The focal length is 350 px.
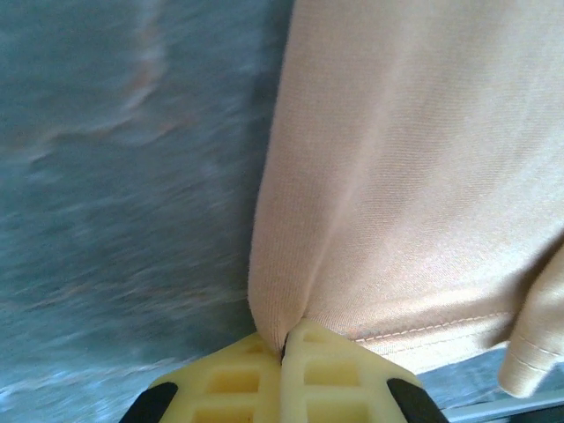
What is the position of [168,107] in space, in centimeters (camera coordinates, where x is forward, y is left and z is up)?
(5.1, 1.6, 1.5)

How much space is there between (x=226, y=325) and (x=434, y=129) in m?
0.066

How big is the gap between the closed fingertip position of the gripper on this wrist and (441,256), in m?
0.051

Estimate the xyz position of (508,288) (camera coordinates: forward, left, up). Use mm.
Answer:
(122, -82, -27)

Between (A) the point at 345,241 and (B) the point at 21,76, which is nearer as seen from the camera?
(B) the point at 21,76

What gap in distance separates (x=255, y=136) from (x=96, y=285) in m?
0.043

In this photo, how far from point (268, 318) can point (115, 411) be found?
0.184 feet

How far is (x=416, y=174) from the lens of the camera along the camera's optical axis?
77 millimetres

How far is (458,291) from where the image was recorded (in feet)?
0.370

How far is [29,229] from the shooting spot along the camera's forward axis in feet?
0.185

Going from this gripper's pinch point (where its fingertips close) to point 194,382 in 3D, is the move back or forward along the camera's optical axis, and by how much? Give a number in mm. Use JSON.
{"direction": "back", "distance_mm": 29}

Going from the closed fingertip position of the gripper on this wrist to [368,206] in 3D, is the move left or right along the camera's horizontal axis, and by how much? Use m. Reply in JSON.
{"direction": "right", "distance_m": 0.019}

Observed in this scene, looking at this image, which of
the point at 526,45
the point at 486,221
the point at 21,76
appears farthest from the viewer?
the point at 486,221

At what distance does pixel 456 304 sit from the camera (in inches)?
4.61

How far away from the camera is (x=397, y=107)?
65 mm

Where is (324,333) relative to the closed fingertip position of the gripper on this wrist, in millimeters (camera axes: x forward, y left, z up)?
(-10, -10, 5)

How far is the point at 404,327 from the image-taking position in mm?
114

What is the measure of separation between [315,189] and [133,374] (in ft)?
0.222

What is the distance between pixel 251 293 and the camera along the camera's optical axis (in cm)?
7.9

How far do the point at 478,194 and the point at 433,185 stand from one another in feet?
0.052

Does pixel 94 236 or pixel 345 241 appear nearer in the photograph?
pixel 94 236

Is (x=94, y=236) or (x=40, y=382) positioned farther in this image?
(x=40, y=382)

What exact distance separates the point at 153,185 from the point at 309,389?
4.4 centimetres

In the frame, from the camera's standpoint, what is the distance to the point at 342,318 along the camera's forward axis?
0.327 ft

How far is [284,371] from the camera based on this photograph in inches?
2.62

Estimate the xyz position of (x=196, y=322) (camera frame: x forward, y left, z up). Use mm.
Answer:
(83, 19, -26)

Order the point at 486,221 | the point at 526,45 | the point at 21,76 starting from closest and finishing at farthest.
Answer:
the point at 21,76, the point at 526,45, the point at 486,221
